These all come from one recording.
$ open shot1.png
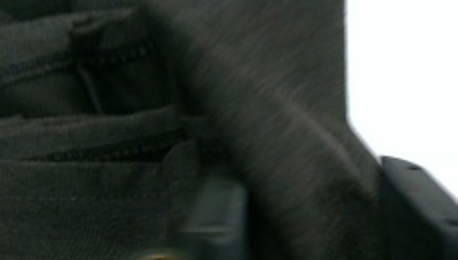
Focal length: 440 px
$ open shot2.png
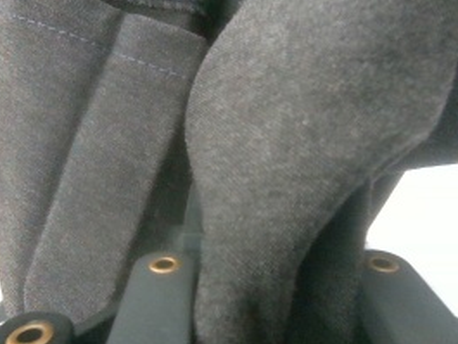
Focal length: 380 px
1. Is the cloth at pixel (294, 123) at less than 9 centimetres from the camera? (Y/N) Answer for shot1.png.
N
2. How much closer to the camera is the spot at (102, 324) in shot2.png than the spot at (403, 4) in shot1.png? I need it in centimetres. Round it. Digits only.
23
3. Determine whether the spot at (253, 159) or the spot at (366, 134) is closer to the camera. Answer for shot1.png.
spot at (253, 159)
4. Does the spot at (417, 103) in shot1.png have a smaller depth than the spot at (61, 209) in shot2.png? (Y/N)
N
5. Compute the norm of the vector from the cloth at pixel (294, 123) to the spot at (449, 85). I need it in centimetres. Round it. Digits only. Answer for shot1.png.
20
